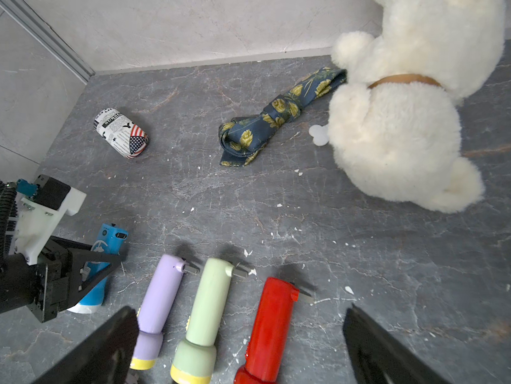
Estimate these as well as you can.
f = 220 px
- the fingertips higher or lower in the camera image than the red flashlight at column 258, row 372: Higher.
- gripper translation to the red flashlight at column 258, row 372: Right by 0.013 metres; down by 0.147 metres; forward by 0.050 metres.
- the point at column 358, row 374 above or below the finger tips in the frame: Below.
